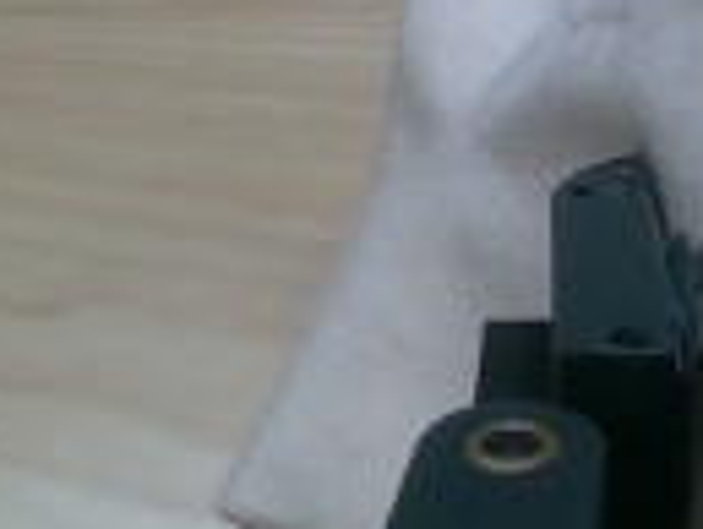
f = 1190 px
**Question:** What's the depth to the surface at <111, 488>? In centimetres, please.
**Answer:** Roughly 19.9 cm from the viewpoint.

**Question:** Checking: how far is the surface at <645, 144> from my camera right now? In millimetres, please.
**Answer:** That's 108 mm.

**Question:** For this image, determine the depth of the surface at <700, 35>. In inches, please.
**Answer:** It's 4.2 in away.

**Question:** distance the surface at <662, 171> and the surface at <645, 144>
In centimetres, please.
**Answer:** It comes to 0.7 cm.

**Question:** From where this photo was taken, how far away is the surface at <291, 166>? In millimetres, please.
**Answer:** 230 mm or so.

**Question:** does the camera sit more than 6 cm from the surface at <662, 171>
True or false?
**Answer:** true

